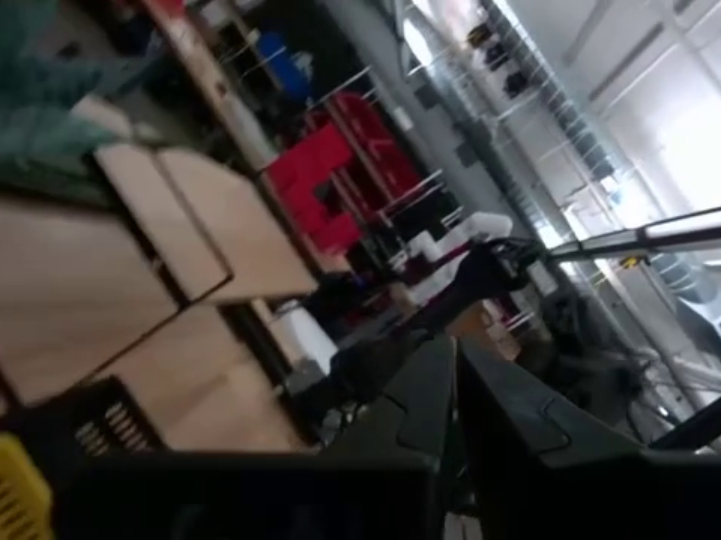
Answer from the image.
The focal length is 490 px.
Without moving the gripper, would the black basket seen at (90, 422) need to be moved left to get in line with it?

Nope

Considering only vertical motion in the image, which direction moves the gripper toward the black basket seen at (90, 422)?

down

